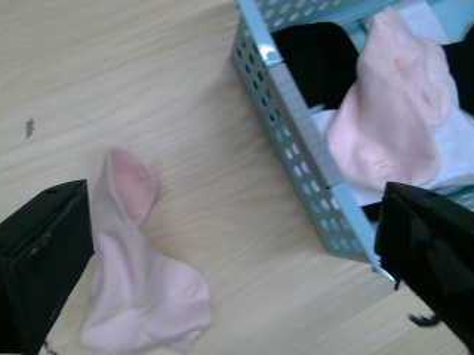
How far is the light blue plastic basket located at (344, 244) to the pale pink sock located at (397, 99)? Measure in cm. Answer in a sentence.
My estimate is 11.5 cm.
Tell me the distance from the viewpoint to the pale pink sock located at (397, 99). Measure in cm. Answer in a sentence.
It's about 23.7 cm away.
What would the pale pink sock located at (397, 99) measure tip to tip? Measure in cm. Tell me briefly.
12.6 cm end to end.
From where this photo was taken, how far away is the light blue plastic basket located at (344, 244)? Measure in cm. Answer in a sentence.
The light blue plastic basket located at (344, 244) sits about 22.6 cm away.
